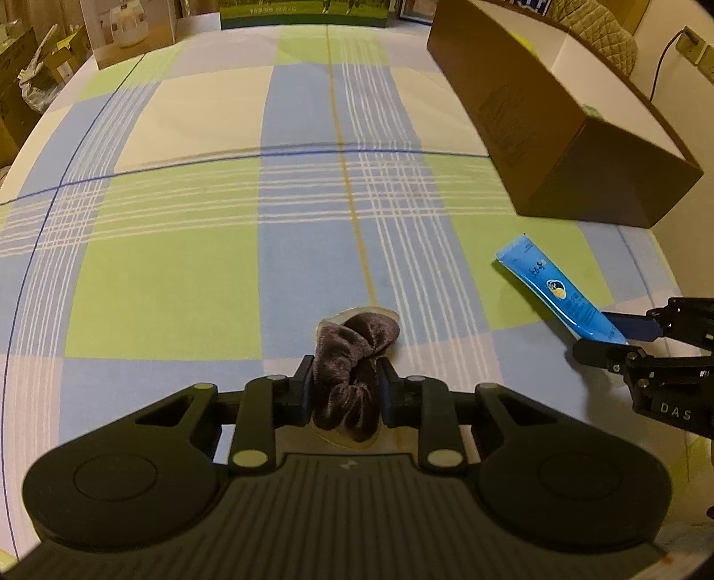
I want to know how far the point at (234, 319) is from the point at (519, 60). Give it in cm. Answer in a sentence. The direct distance between the point at (234, 319) and the point at (519, 60) works out to 30.8 cm.
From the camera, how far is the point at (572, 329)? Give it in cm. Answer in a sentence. The camera is separated from the point at (572, 329) by 19.1 cm.
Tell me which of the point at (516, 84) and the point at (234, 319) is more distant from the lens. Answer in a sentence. Between the point at (516, 84) and the point at (234, 319), the more distant from the lens is the point at (516, 84).
